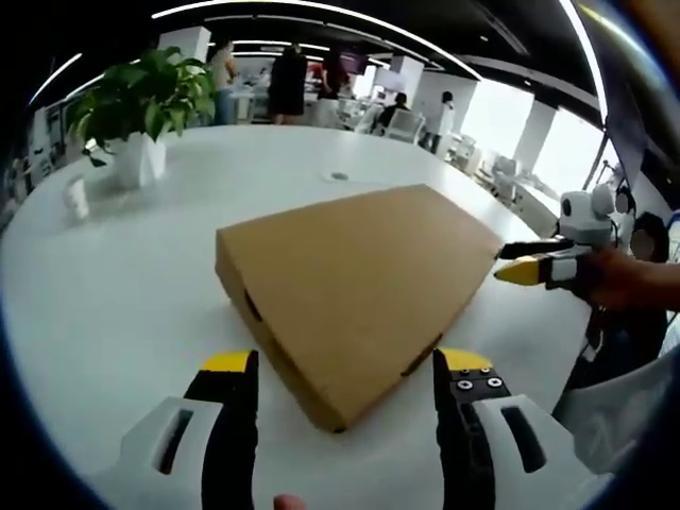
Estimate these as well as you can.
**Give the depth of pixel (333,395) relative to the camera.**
8.8 centimetres.

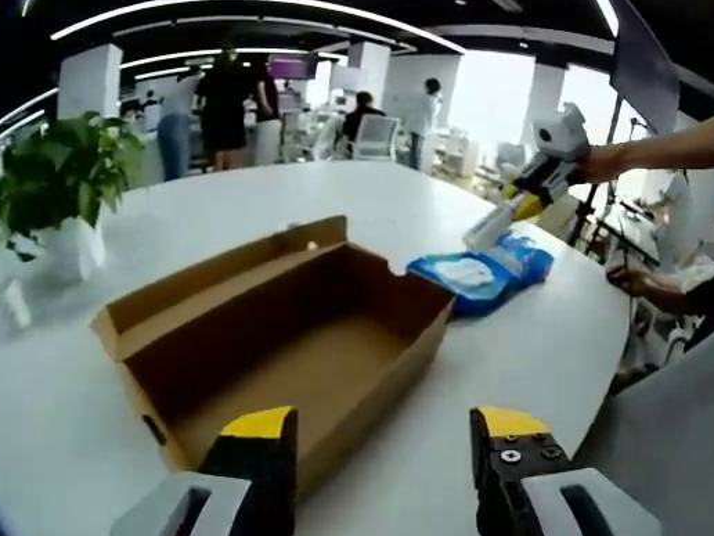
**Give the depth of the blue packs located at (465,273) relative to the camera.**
43.0 centimetres.

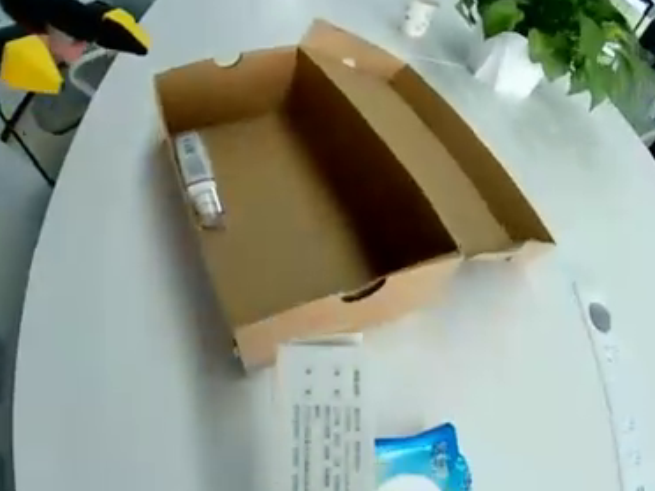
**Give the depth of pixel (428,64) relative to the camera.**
58.0 centimetres.

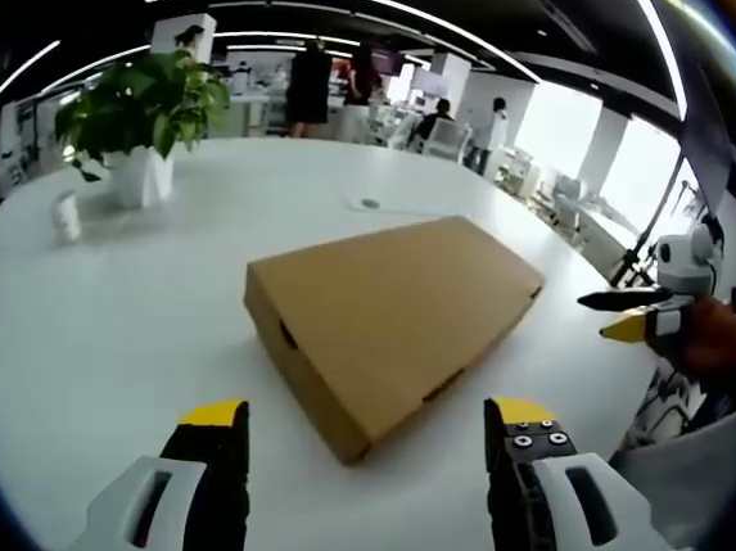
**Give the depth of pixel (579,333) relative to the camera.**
36.6 centimetres.

